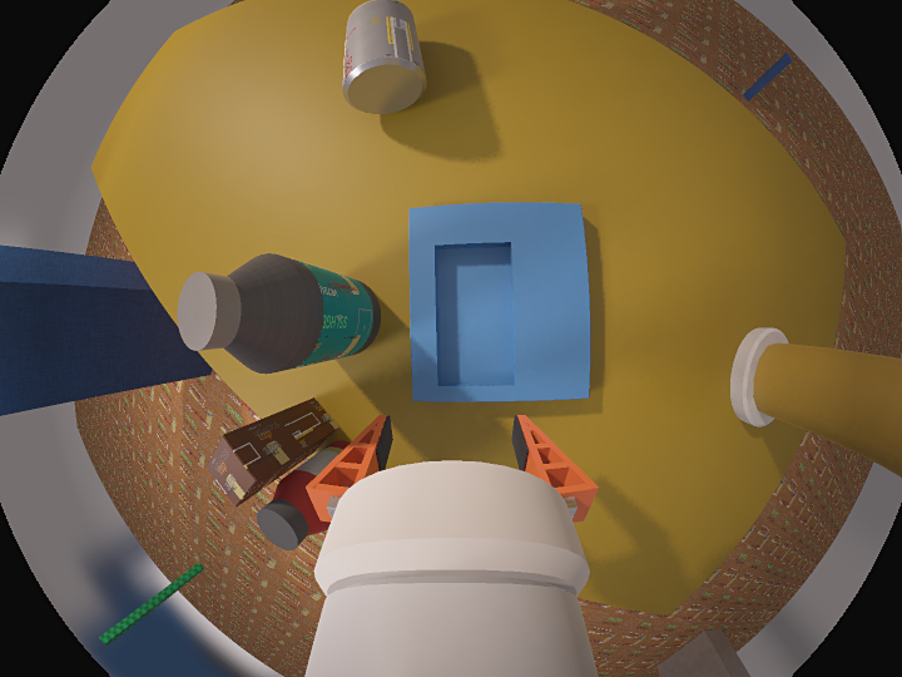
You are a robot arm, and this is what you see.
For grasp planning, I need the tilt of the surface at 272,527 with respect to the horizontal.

0 deg

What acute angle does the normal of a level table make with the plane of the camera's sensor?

82 deg

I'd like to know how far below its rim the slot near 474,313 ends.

1.2 centimetres

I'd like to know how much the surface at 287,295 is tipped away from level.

58 deg

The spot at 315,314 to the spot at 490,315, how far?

11.6 centimetres

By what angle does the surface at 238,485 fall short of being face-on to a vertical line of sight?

0 deg

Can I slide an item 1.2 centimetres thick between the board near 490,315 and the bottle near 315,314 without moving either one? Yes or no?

Yes

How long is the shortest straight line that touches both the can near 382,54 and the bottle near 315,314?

14.3 centimetres

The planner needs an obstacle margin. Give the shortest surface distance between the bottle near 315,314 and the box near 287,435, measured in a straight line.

4.2 centimetres

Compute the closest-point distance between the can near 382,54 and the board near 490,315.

10.3 centimetres

